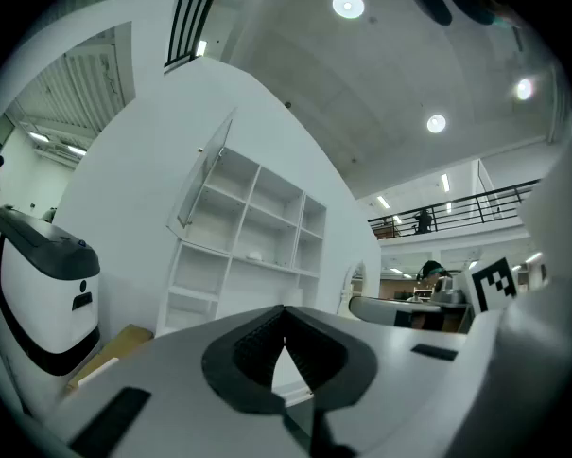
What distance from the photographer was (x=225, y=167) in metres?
1.029

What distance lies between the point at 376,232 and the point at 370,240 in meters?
2.783

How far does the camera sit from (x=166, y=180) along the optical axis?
0.785 metres

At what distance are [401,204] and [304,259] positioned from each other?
5.524 metres

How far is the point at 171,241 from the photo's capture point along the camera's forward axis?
77.0cm

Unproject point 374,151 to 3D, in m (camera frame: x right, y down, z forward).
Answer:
(3.101, -2.713, 4.217)

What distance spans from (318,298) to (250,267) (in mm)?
593

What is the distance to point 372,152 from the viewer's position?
168.48 inches

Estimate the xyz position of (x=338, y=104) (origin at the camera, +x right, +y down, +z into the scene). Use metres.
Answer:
(1.503, -3.598, 3.259)

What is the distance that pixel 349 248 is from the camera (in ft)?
6.042

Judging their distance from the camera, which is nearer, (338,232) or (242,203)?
(242,203)

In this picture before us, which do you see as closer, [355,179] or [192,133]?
[192,133]

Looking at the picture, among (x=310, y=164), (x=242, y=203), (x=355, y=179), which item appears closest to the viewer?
(x=242, y=203)

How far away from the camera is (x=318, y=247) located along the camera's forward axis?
3.947 ft

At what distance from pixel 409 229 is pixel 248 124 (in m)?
4.965

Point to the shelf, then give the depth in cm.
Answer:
(251, 240), 108.9 cm

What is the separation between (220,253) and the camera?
0.727 m

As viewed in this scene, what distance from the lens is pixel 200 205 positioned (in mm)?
909
